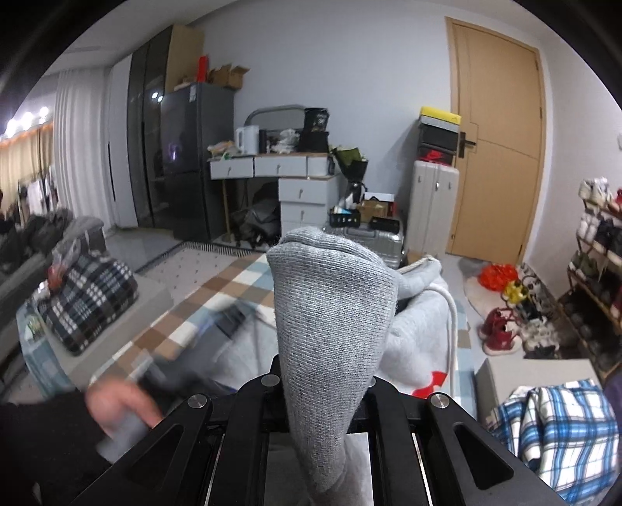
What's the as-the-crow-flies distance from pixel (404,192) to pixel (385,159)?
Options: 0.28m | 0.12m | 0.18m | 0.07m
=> 0.28m
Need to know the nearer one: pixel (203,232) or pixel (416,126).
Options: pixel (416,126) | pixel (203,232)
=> pixel (416,126)
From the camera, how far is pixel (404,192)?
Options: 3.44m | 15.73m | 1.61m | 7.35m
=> 1.61m
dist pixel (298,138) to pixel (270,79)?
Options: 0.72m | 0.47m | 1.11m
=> 0.72m
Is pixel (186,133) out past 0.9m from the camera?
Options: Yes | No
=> Yes
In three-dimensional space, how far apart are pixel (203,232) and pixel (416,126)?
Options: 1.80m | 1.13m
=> 1.80m
